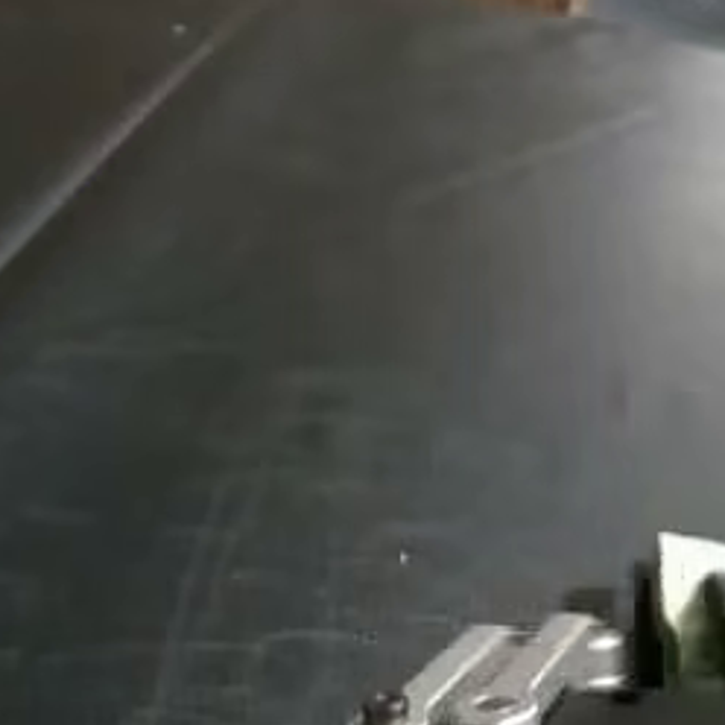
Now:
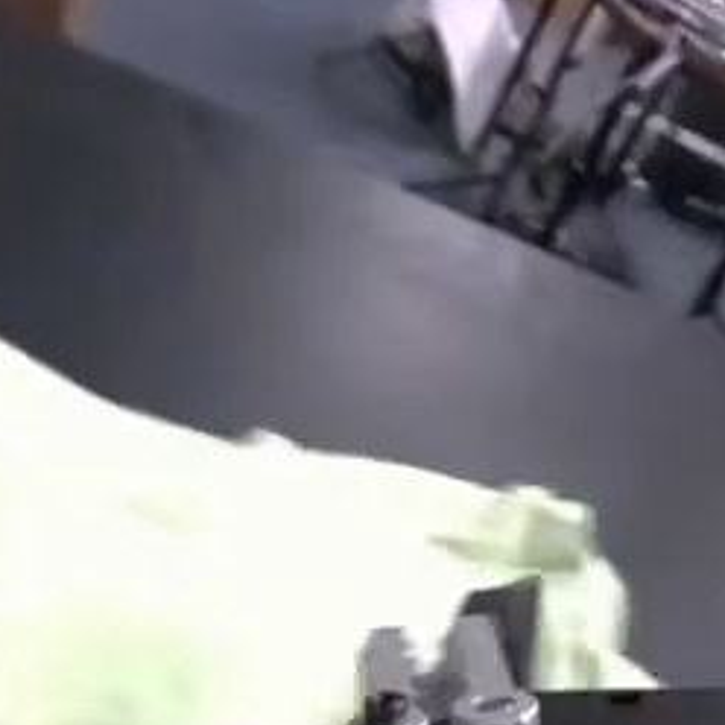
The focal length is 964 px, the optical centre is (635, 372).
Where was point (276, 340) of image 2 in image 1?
out of view
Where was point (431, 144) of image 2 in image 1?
out of view
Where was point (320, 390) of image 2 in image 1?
out of view
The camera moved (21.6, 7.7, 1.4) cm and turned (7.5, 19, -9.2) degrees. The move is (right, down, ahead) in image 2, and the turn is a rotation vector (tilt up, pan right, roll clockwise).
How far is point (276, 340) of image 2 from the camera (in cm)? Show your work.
In image 1: out of view, so can't triangulate
Estimated depth ≈ 41.2 cm
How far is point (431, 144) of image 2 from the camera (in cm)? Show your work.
In image 1: out of view, so can't triangulate
Estimated depth ≈ 316.8 cm
